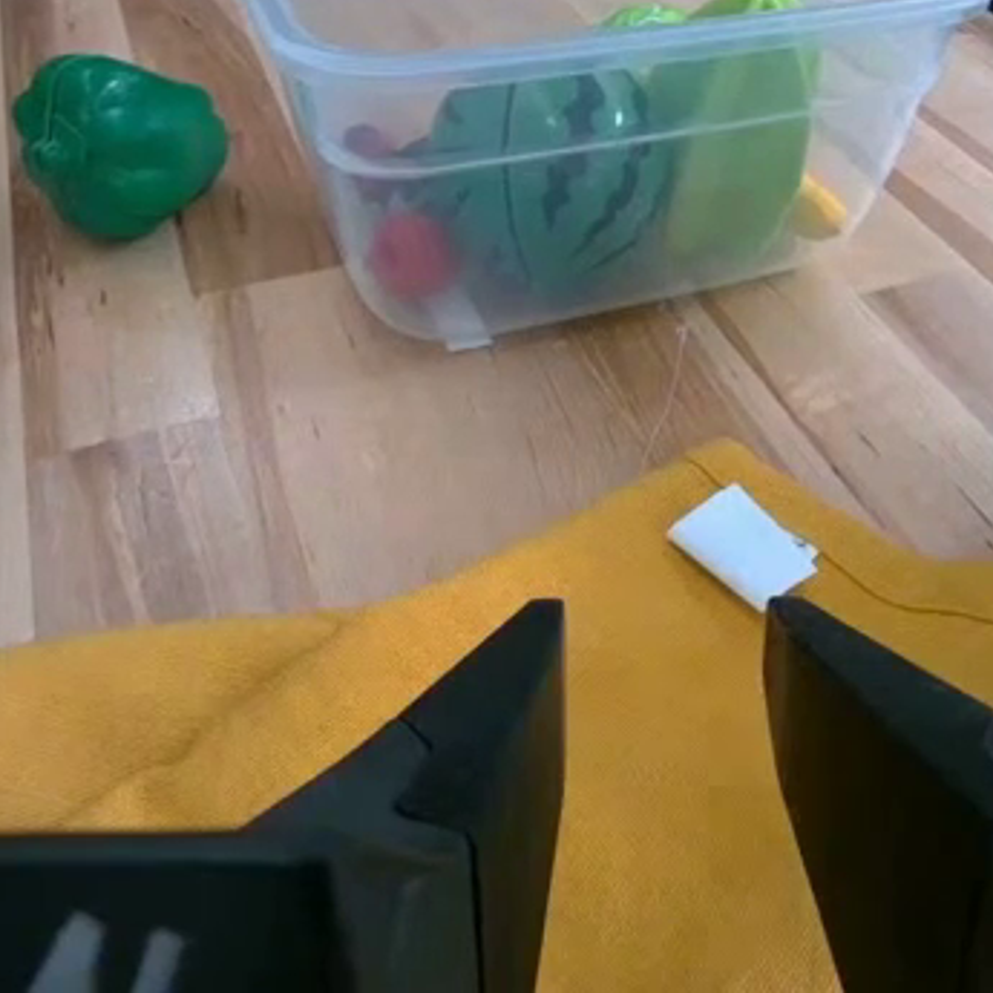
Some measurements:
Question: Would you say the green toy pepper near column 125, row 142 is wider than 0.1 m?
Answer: no

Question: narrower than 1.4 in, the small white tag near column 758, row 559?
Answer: yes

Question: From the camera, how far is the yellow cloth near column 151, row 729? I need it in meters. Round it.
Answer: approx. 0.16 m

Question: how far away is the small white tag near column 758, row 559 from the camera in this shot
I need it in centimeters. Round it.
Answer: approx. 19 cm

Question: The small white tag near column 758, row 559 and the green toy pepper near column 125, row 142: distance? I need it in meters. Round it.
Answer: approx. 0.20 m

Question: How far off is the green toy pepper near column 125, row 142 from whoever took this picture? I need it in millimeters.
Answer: approx. 247 mm

